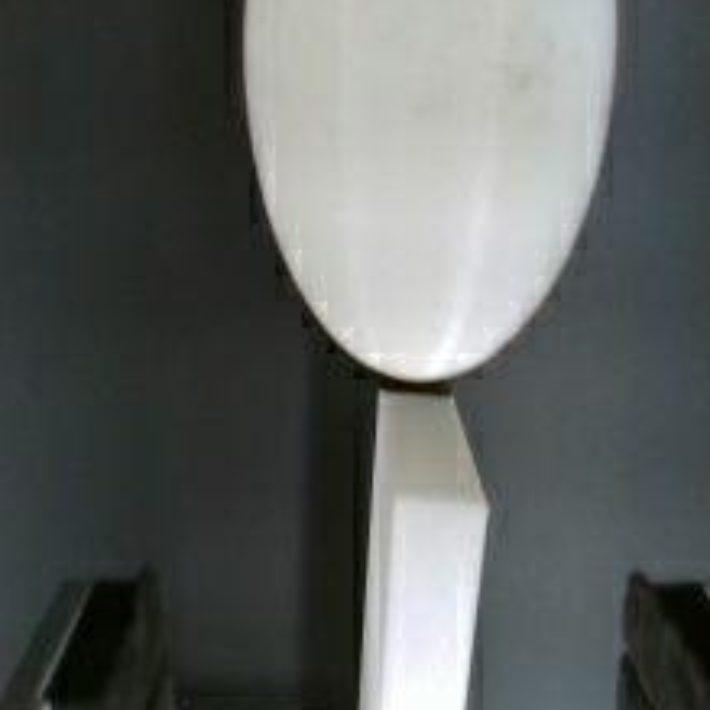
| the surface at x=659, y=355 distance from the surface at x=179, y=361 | 0.128 m |
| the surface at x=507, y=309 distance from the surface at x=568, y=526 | 0.081 m |
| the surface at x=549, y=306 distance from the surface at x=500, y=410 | 0.020 m |
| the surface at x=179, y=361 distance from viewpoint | 0.130 m |
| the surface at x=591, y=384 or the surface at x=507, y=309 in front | The surface at x=507, y=309 |
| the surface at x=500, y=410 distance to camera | 0.140 m |
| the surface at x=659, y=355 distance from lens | 0.140 m |
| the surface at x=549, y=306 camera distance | 0.134 m |
